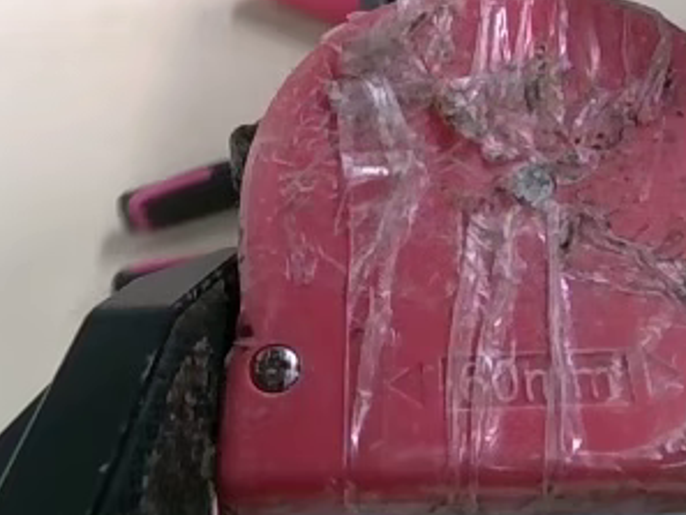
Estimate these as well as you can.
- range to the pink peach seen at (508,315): Not in view.
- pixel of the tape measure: (516,252)
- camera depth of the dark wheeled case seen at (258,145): Not found.
